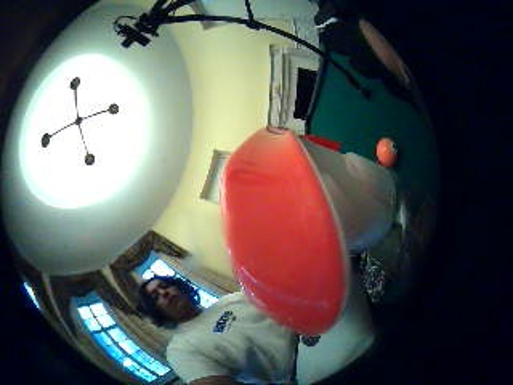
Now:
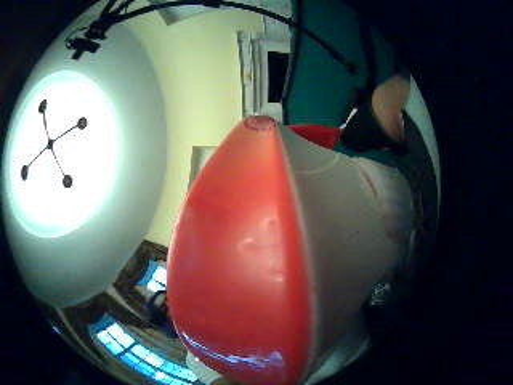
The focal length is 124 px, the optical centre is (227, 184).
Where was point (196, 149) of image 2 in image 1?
[216, 153]
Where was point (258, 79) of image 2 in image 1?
[287, 91]
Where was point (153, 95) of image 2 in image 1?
[184, 95]
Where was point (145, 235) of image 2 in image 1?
[152, 225]
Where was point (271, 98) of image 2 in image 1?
[296, 113]
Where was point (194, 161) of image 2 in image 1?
[213, 163]
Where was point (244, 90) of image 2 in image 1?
[271, 103]
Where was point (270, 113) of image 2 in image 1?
[293, 127]
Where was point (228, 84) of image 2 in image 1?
[257, 94]
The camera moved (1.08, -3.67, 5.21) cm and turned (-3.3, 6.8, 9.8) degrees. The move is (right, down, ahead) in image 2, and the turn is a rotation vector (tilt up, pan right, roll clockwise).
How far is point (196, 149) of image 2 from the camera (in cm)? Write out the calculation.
Match in image 1: (216, 153)
Lens distortion: small
Without the rotation = (216, 153) rotated by (3.3, -6.8, -9.8) degrees = (195, 148)
Shift in x = 195 - 196 = -1 px, too small to triangulate
Depth by eye ≈ 339.0 cm
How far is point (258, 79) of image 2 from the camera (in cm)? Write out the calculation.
Match in image 1: (287, 91)
Lens distortion: too large to triangulate
Depth by eye ≈ 207.0 cm
